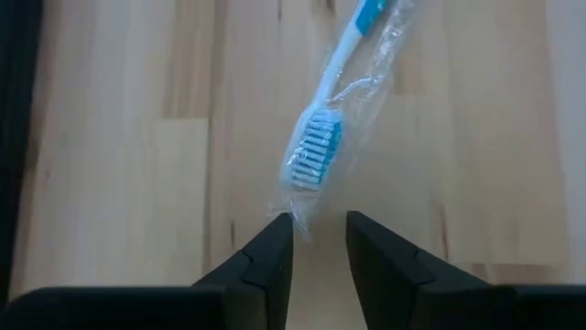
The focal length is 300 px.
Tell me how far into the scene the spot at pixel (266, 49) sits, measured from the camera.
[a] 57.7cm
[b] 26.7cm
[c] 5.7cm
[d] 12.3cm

d

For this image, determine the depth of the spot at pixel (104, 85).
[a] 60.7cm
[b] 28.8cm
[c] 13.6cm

c

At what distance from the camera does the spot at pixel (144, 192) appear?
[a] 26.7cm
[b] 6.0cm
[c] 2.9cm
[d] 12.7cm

d

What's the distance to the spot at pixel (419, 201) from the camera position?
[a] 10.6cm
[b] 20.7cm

a

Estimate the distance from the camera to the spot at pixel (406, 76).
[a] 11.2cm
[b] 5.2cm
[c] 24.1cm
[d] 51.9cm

a

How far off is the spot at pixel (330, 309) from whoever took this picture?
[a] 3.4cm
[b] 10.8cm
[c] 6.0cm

b

